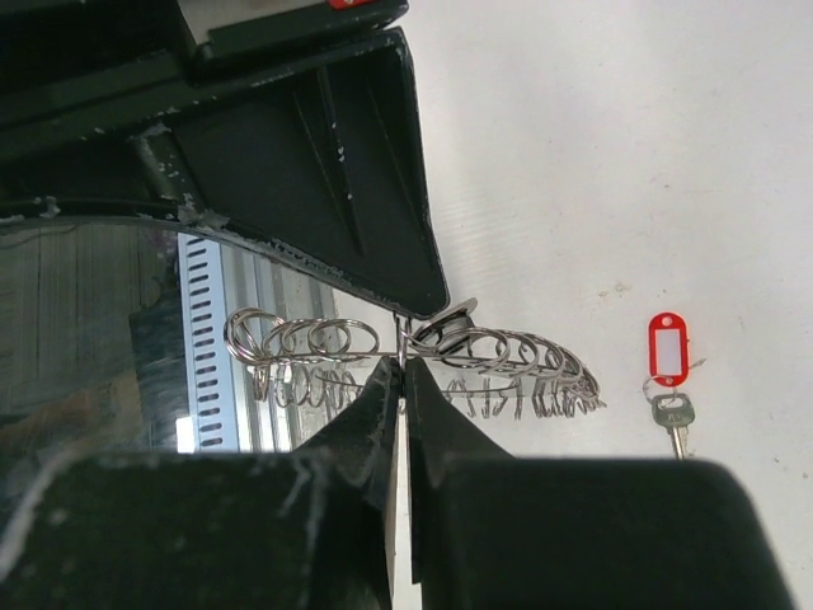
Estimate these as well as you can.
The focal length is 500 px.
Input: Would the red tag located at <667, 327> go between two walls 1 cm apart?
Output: no
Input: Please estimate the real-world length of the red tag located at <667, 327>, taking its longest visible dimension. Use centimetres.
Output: around 4.9 cm
